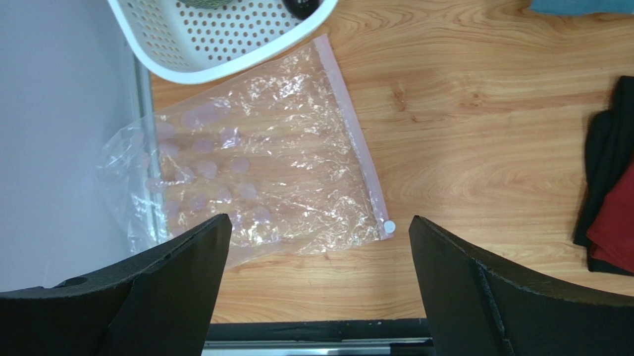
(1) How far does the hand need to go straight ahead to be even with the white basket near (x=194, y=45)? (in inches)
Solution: around 12.4 inches
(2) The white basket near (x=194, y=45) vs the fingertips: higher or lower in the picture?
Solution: higher
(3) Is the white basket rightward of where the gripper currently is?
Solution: no
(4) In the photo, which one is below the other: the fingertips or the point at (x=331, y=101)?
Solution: the fingertips
